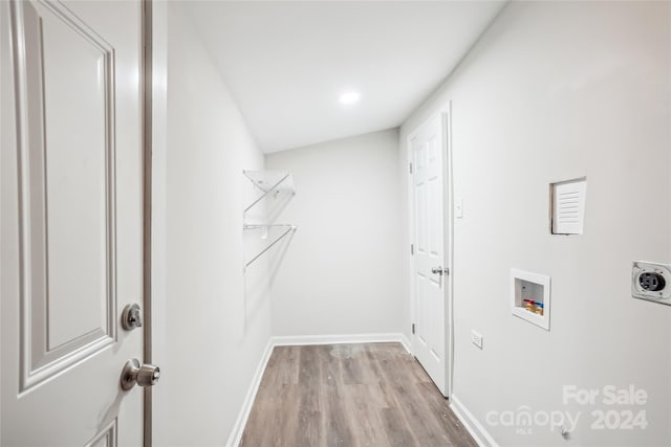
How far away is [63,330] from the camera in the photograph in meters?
0.53

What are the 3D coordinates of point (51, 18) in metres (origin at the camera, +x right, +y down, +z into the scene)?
(-0.48, -0.35, 0.50)

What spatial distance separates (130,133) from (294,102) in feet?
5.08

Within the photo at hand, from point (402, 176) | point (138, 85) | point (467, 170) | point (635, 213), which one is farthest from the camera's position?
point (402, 176)

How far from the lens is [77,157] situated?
55 cm

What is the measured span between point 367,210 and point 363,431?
2075 millimetres

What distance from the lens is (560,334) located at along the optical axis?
1.18 m

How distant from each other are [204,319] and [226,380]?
1.79 feet

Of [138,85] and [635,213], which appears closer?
[138,85]

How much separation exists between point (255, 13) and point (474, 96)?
1295mm

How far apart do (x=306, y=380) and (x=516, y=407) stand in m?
1.59

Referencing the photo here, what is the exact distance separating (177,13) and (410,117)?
2261 mm

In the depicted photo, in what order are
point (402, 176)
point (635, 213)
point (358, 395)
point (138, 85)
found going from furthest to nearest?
point (402, 176) → point (358, 395) → point (635, 213) → point (138, 85)

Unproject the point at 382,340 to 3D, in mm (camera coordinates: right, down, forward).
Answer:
(521, 1311, 3295)

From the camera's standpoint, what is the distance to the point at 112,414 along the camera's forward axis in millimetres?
623

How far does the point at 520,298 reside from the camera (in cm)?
143

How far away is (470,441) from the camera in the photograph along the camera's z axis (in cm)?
174

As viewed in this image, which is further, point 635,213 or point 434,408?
point 434,408

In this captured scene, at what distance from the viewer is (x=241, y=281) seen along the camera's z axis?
2049 millimetres

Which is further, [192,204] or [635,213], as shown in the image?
[192,204]

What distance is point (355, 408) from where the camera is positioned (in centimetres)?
208

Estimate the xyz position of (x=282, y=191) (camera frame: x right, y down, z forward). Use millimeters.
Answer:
(-564, -346, 3143)

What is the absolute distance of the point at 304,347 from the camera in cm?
321
